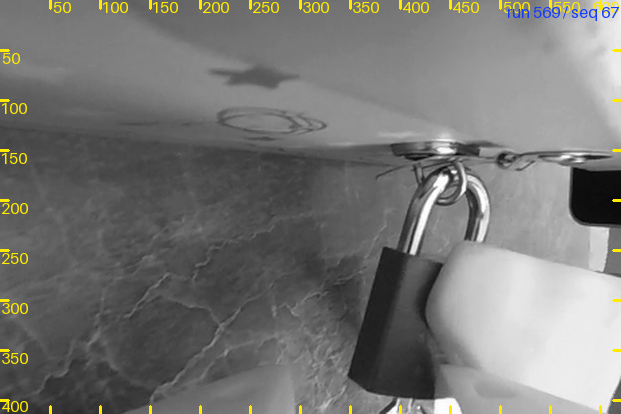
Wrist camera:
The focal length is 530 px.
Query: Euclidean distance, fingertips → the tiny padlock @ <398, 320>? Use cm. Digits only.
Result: 1.5
